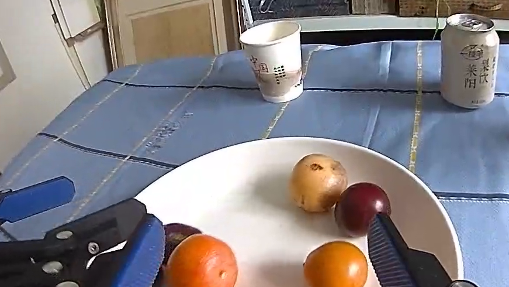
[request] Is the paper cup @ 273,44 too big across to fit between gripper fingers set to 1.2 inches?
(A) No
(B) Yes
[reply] B
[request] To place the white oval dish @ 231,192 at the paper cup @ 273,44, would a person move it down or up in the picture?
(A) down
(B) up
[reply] B
